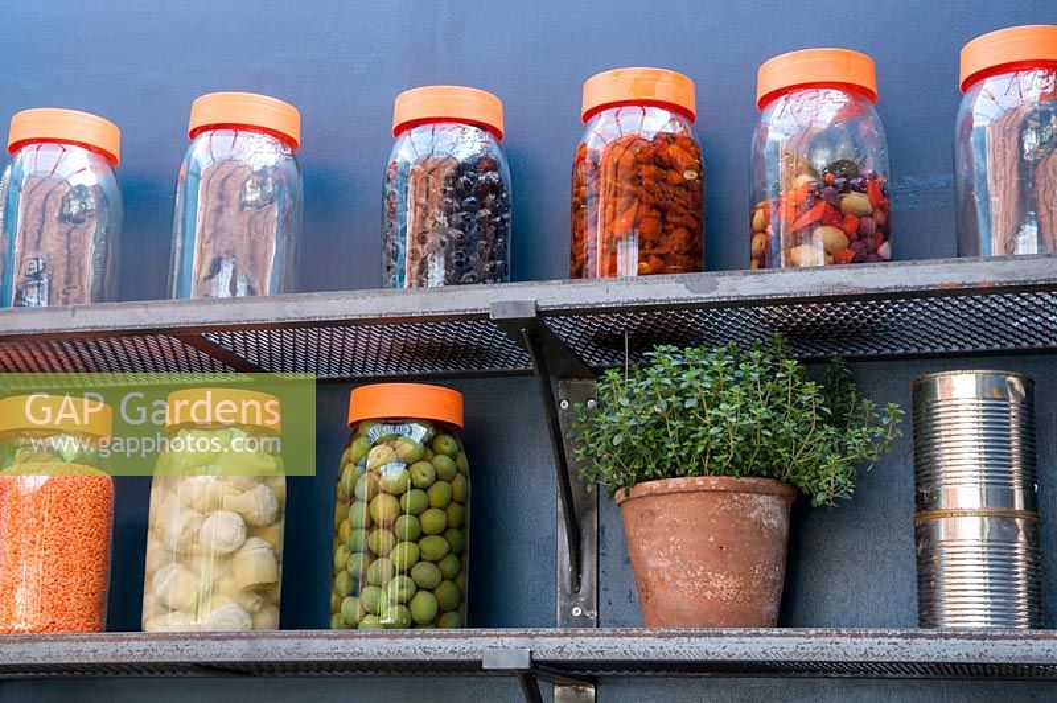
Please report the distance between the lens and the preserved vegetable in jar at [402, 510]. 1941 millimeters
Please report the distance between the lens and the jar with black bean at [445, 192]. 2000 millimeters
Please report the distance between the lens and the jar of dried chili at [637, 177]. 1956 millimeters
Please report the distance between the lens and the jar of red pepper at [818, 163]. 1928 millimeters
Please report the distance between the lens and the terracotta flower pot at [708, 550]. 1837 millimeters
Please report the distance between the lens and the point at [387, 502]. 1940 millimeters
